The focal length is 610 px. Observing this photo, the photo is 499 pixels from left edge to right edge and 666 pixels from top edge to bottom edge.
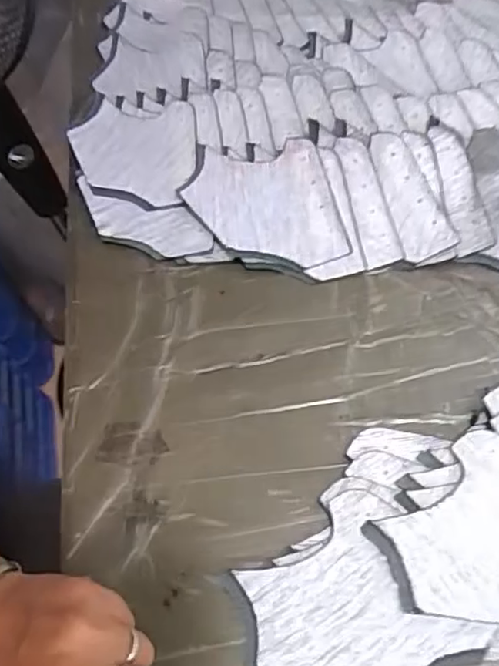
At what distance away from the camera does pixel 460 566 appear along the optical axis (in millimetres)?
306

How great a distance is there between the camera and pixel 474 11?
58.2cm

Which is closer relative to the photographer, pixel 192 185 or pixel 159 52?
pixel 192 185

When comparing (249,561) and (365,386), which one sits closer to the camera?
(249,561)

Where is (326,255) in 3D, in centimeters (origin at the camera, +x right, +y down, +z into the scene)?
(5.6, -5.5, 44.1)

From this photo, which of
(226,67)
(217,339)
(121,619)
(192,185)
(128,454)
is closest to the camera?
(121,619)

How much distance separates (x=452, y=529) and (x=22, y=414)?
38.78 inches

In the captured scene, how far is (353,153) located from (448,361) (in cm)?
17.3

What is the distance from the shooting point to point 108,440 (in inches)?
15.19

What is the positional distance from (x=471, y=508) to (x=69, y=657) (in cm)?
21.1

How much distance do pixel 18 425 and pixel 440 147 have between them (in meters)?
0.912

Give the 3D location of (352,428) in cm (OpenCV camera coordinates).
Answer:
(6.4, 5.9, 37.4)

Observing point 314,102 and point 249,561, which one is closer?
point 249,561

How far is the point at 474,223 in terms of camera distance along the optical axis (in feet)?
1.429

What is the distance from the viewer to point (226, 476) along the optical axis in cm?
36.3

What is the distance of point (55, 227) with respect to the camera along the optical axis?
957mm

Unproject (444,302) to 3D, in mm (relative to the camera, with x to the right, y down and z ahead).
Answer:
(136, -21, 419)

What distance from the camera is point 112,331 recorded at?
1.420 ft

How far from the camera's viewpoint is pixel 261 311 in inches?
16.95

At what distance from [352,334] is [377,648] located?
0.194 meters

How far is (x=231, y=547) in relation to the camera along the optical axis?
34.3 centimetres

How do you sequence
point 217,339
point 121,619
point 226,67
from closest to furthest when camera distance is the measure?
point 121,619
point 217,339
point 226,67

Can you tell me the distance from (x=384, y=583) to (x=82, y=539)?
0.564 feet
